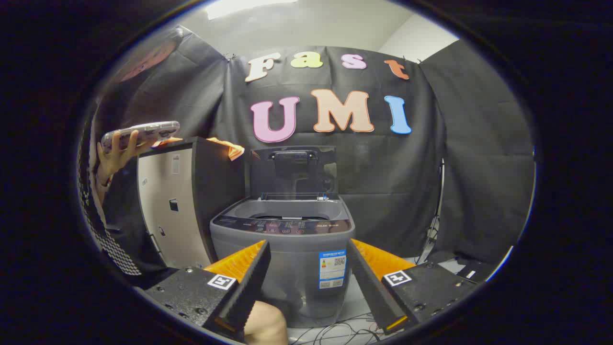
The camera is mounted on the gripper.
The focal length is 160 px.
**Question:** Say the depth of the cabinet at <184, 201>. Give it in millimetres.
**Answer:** approx. 336 millimetres

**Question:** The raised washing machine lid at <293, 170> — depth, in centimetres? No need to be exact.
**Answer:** approx. 67 centimetres

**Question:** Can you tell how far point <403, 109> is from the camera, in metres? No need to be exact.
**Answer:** approx. 0.74 metres

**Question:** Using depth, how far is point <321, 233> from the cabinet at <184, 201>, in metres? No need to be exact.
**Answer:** approx. 0.38 metres

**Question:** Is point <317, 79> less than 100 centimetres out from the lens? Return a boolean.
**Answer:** true

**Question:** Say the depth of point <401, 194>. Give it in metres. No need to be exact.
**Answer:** approx. 0.78 metres

